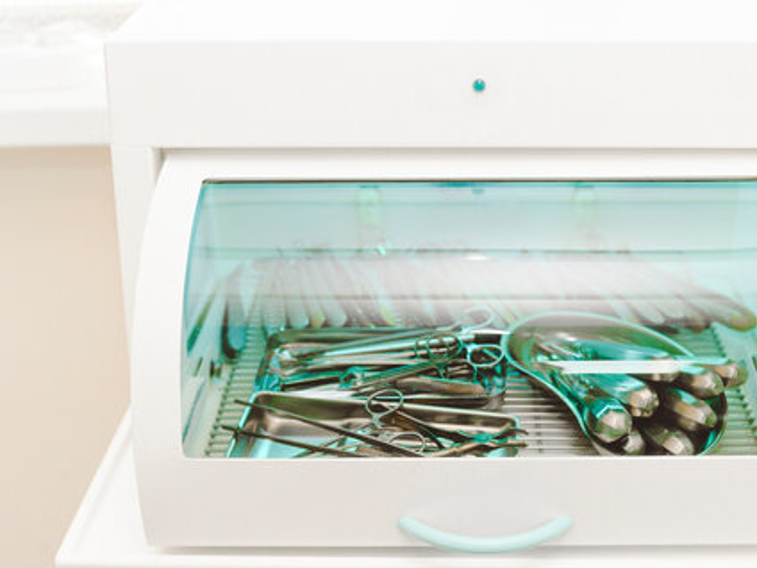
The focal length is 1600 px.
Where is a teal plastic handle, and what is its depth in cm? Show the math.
Pixel: (484, 542)
Edge pixels: (399, 527), (568, 529)
Size in pixels = sqrt((568 - 399)**2 + (529 - 527)**2) = 169 px
True size ~ 13.3 cm
Depth = focal length * true size / size in pixels = 1600 * 13.3 / 169 = 125.9 cm
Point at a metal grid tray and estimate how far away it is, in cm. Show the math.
Pixel: (520, 400)
Edge pixels: (225, 395), (756, 422)
Size in pixels = sqrt((756 - 225)**2 + (422 - 395)**2) = 532 px
True size ~ 44.4 cm
Depth = focal length * true size / size in pixels = 1600 * 44.4 / 532 = 133.5 cm
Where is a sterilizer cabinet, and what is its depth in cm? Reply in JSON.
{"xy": [486, 350], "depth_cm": 136.2}
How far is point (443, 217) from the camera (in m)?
1.383
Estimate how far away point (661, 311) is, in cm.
135.8
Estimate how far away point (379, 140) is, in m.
1.313
